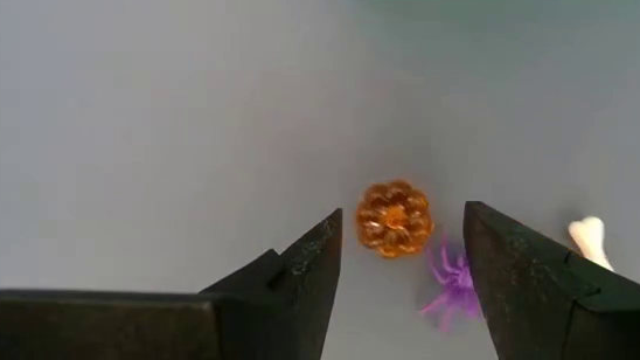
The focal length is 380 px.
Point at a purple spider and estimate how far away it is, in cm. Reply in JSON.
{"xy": [458, 299], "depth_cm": 12.3}
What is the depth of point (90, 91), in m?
0.123
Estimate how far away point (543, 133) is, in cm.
12.1
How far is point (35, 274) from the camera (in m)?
0.124
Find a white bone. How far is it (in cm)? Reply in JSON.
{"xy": [588, 229], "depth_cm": 11.8}
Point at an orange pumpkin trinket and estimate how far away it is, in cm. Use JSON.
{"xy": [394, 219], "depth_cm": 11.7}
